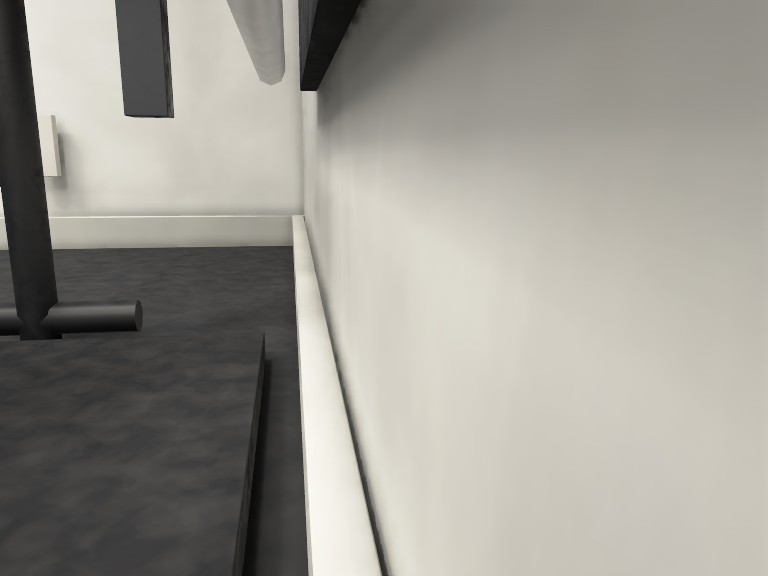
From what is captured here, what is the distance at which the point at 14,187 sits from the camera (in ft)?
3.291

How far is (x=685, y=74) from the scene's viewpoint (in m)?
0.082

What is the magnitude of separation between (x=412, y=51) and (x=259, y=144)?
6.680 feet

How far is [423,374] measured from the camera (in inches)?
9.95

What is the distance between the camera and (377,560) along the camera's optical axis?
36.6 cm

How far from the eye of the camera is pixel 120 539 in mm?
479

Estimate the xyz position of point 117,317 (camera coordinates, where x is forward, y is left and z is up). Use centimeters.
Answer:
(108.1, 47.2, -5.2)

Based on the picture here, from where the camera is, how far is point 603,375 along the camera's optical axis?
0.347 feet

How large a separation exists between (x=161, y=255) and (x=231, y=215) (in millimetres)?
322

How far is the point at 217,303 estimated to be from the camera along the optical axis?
1406mm

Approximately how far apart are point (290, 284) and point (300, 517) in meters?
1.055

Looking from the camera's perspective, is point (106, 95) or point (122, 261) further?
point (106, 95)

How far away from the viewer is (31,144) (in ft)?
3.309

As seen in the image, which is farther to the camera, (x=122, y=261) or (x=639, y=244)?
(x=122, y=261)

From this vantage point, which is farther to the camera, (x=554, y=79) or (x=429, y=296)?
(x=429, y=296)

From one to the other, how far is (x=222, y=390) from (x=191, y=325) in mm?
495

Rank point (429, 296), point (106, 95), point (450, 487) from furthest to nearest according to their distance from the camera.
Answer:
point (106, 95)
point (429, 296)
point (450, 487)

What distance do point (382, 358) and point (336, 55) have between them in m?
0.407

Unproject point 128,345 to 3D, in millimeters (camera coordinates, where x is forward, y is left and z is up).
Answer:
(946, 396, -89)

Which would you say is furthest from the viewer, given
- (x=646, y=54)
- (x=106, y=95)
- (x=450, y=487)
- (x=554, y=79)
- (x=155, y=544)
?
(x=106, y=95)

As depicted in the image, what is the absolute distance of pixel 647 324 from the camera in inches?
3.63

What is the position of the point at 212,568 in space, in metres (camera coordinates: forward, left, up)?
(0.447, 0.125, -0.205)
